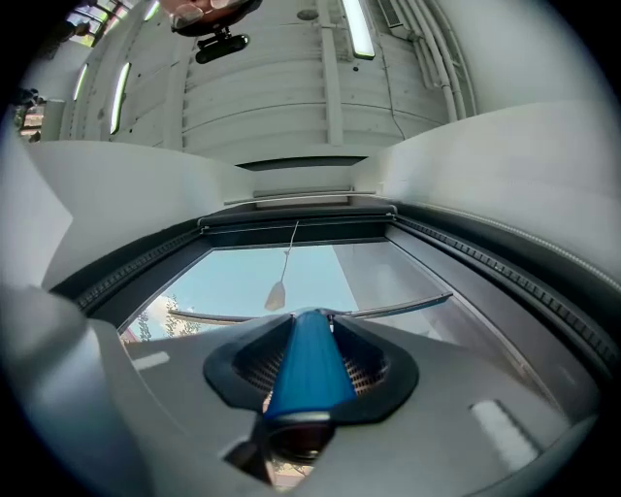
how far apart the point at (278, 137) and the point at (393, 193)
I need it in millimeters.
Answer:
Roughly 1249 millimeters
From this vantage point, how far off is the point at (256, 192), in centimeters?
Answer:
Roughly 106.0 centimeters
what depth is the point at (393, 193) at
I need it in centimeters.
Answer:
Roughly 54.5 centimeters
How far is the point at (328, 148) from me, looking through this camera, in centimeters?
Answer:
Roughly 109.5 centimeters
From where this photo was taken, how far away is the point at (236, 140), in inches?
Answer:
Roughly 46.6 inches
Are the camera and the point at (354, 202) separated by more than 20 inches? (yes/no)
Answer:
Yes
